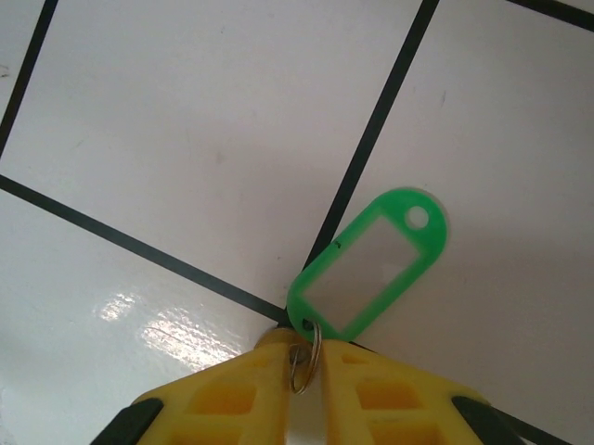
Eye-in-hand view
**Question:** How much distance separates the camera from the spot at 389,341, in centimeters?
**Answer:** roughly 9.7 centimeters

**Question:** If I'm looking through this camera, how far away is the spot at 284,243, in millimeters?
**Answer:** roughly 100 millimeters

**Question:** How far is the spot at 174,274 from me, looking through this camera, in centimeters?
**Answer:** roughly 10.4 centimeters

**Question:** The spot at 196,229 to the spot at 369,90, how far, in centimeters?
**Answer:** roughly 6.0 centimeters

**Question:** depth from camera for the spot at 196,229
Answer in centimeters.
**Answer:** roughly 10.2 centimeters

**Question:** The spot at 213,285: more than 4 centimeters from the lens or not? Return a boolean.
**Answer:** true

